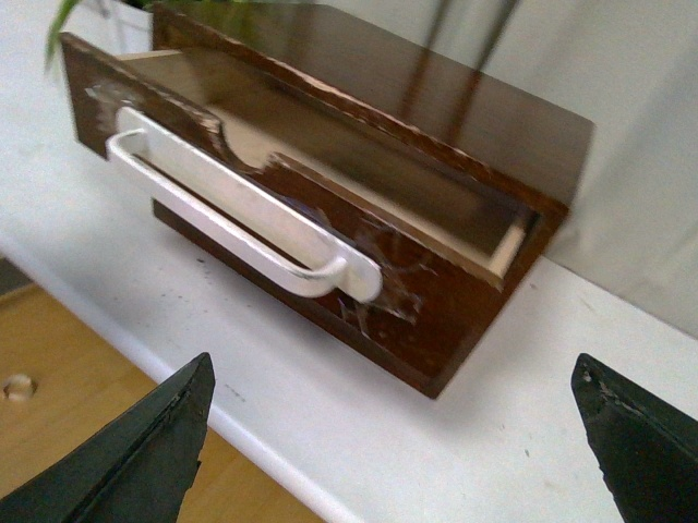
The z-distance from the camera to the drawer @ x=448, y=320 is 227 mm.
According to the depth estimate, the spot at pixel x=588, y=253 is 588 mm from the camera.
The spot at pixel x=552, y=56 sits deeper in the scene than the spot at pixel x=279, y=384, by 130 mm.
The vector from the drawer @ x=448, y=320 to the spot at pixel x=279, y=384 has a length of 185 mm.
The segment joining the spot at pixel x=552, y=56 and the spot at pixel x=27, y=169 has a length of 606 mm.
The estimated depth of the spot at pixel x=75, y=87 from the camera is 313 mm.
